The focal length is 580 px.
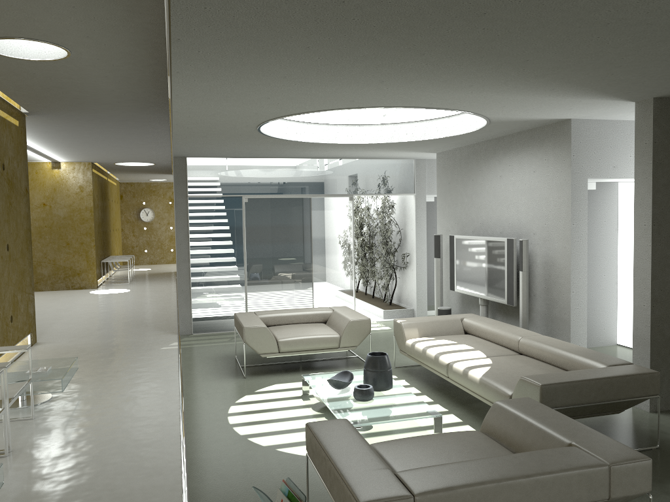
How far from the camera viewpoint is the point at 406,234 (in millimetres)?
10169

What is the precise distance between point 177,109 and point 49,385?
2.95 m

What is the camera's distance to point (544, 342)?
5.23m

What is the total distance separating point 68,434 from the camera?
4793 millimetres

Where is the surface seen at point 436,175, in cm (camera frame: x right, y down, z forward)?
(172, -128, 986)

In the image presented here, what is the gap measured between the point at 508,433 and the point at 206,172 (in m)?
6.60

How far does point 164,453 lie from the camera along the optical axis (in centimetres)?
436

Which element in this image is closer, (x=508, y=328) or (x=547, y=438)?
(x=547, y=438)

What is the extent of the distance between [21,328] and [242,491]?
5.38 meters

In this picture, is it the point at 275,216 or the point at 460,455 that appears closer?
the point at 460,455

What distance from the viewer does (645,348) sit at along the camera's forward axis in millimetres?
5053

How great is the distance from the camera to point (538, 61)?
365cm

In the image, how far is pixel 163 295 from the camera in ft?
44.3

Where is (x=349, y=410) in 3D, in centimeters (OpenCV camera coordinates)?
(12, 128, 465)

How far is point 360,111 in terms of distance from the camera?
6.76 metres

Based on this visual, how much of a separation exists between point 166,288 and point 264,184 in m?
6.99

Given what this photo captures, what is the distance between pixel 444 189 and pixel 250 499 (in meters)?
6.04

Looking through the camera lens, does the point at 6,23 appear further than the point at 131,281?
No

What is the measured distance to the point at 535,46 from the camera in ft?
10.9

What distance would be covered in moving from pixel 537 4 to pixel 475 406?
3.67 meters

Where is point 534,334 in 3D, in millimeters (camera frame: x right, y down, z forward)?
(1922, 805, 5598)

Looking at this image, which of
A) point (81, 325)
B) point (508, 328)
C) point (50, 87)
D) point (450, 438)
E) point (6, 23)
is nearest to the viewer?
point (450, 438)

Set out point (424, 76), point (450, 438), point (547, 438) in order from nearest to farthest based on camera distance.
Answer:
1. point (547, 438)
2. point (450, 438)
3. point (424, 76)
